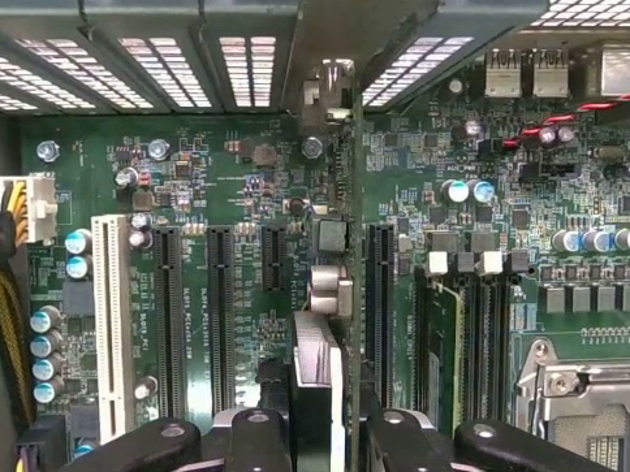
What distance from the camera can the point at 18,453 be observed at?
0.570ft

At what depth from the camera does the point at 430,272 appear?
0.622 ft

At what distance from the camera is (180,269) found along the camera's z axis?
194 millimetres

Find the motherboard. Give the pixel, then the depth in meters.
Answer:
(207, 193), 0.195 meters

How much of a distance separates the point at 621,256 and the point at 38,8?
0.722 ft

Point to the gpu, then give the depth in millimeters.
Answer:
[318, 394], 119 millimeters

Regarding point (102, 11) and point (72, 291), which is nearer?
point (102, 11)

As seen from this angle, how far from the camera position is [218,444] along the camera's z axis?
0.11 meters

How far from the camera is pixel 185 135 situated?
0.632 feet

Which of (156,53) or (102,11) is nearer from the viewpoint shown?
(102,11)

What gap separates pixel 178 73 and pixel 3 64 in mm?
41

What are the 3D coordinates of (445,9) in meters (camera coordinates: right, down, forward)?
(0.023, -0.040, 0.092)

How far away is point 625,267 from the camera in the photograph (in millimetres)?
213

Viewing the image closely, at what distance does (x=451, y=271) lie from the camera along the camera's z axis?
193mm

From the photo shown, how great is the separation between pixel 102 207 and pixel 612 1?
0.586 feet

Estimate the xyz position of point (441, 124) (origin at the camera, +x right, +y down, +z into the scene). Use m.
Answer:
(0.049, -0.044, 0.202)

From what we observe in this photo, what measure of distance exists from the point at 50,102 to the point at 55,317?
0.08 m

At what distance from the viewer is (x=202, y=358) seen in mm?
199

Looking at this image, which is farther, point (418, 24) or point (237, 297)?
point (237, 297)
